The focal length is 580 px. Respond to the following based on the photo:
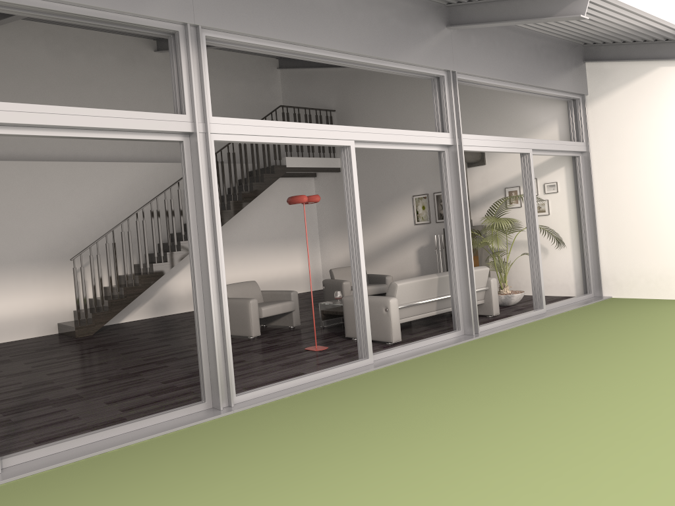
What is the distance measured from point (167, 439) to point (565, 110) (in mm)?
7675

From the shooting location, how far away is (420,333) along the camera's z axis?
23.7 ft

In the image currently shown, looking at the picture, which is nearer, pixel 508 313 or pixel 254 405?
pixel 254 405

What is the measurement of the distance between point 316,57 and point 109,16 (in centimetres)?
203

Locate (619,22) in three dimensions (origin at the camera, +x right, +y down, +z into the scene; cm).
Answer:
(338, -249, 698)

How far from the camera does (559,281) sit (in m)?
9.37

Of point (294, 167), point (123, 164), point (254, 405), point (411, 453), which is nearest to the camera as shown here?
point (411, 453)

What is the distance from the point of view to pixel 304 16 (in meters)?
5.34

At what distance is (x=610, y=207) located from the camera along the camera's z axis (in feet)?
28.5

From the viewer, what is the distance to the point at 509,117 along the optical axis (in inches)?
389

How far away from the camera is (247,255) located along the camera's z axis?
12.7 meters

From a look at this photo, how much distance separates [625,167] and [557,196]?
1.13 m

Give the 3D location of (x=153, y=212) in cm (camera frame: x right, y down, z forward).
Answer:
(-358, -35, 1138)

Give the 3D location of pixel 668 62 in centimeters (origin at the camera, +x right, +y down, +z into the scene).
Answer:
(451, -228, 795)

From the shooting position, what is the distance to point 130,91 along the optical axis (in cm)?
1223

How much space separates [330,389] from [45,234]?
724cm

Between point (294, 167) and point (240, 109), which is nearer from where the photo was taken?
point (294, 167)

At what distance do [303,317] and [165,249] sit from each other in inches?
134

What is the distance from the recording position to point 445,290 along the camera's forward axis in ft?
24.0

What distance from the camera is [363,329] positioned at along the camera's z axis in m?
5.73

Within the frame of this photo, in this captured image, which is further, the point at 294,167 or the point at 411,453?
the point at 294,167

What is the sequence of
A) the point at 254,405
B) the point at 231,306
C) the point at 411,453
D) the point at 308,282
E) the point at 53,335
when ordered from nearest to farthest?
the point at 411,453, the point at 254,405, the point at 231,306, the point at 53,335, the point at 308,282

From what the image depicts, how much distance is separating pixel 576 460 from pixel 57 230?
31.1 feet
